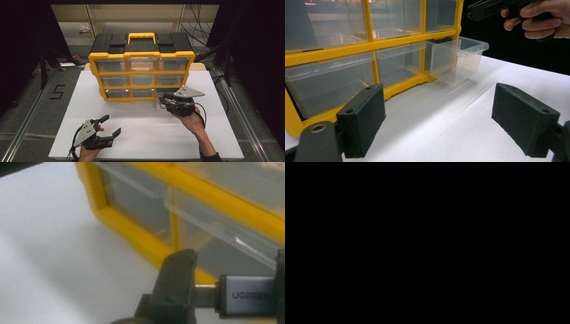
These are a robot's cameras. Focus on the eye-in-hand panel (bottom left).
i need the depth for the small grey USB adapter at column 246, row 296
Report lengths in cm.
The distance from the camera to the small grey USB adapter at column 246, row 296 is 8.3 cm.
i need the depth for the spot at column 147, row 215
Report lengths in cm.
The distance from the camera to the spot at column 147, row 215 is 33.4 cm.
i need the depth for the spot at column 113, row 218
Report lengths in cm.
The distance from the camera to the spot at column 113, row 218 is 38.0 cm.
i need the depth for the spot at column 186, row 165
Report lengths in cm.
The distance from the camera to the spot at column 186, row 165 is 24.8 cm.
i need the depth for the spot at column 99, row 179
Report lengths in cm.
The distance from the camera to the spot at column 99, row 179 is 37.5 cm.
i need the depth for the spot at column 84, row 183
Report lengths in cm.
The distance from the camera to the spot at column 84, row 183 is 38.0 cm.
